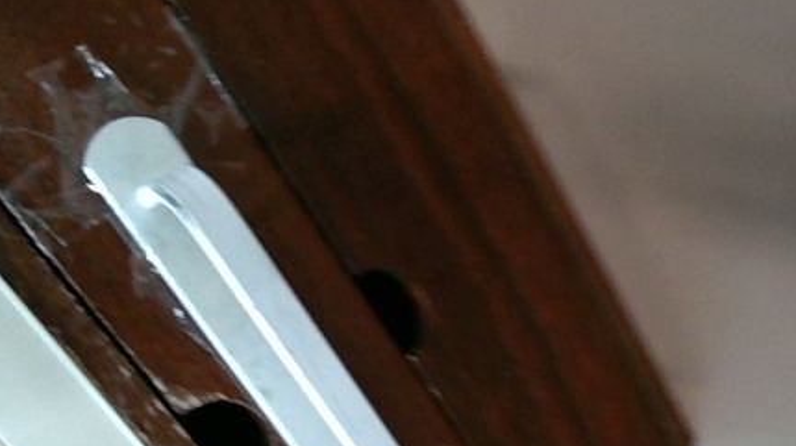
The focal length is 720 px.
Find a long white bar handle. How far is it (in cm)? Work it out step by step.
Pixel: (267, 354)
Endpoints: (239, 382), (316, 324)
Size in pixels = sqrt((316 - 239)^2 + (382 - 324)^2) = 96 px
Physical size: about 3.5 cm
Depth = focal length * physical size / size in pixels = 720 * 3.5 / 96 = 26.2 cm
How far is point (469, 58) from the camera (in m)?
0.34
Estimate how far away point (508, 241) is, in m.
0.35
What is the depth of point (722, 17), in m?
0.26
